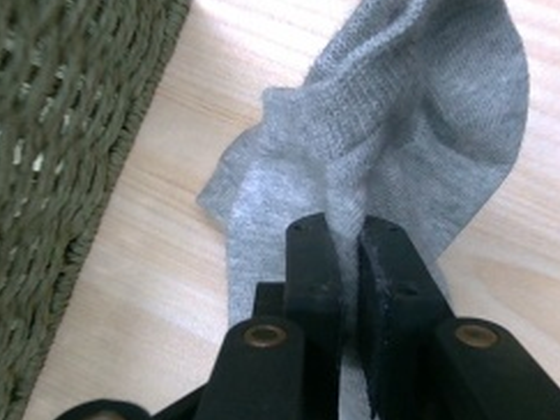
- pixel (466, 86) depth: 12.0 centimeters
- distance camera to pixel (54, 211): 16.2 centimeters
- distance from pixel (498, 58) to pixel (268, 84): 8.9 centimeters
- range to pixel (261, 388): 6.1 centimeters
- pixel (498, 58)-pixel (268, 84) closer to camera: Pixel (498, 58)
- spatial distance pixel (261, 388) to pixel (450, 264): 12.9 centimeters
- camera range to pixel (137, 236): 19.2 centimeters
